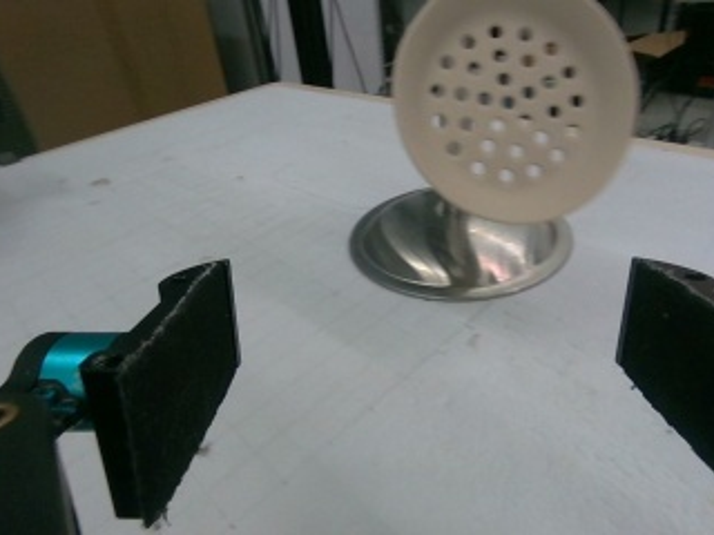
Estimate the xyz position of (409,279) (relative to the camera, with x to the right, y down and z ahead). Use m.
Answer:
(0.031, 0.007, 0.287)

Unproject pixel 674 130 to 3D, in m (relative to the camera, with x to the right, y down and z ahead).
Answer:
(1.300, -0.561, 1.915)

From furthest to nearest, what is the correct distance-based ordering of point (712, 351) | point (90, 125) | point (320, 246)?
point (90, 125) → point (320, 246) → point (712, 351)

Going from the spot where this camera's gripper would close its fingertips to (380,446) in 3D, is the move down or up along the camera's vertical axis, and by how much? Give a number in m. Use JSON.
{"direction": "down", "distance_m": 0.067}

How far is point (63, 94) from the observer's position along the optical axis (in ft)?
5.888

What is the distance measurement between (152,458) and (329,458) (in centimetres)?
14.0

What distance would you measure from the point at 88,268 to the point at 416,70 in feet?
0.882

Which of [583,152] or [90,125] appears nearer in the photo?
[583,152]

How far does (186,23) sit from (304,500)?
2.123m

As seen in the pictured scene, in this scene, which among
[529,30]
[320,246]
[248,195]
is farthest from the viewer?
[248,195]

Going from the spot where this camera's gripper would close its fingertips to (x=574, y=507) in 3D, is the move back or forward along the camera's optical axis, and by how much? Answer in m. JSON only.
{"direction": "forward", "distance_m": 0.055}

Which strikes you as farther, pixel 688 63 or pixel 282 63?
pixel 688 63

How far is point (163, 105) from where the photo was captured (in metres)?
1.984

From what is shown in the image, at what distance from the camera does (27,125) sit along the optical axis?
70.98 inches

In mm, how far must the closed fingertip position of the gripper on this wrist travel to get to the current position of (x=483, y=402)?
119

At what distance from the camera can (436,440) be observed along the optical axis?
0.649ft

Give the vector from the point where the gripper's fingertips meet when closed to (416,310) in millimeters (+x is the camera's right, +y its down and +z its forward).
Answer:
(19, 18, 156)

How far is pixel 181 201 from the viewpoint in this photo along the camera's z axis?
0.439 m

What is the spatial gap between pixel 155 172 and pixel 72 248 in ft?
0.492

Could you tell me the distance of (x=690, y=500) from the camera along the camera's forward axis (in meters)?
0.163

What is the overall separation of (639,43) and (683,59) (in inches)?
10.72

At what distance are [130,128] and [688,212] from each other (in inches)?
25.65

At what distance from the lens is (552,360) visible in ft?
0.737

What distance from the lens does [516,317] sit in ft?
0.828

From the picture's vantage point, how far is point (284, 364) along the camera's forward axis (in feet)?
0.811

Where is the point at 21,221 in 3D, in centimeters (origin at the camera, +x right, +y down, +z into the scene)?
(-30.3, -4.1, 44.8)

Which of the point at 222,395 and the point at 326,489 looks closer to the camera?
the point at 222,395
